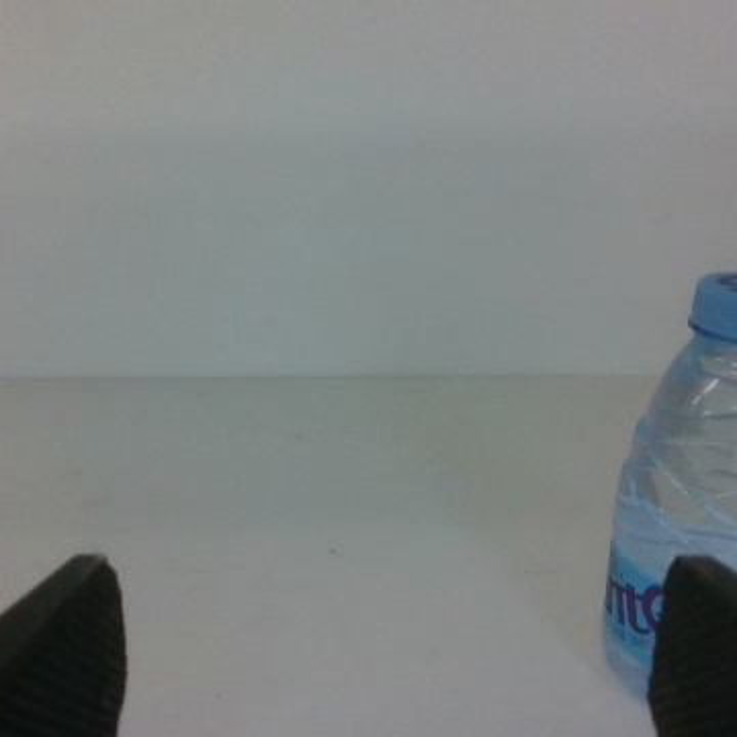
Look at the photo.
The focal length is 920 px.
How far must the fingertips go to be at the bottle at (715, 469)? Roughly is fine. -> 9in
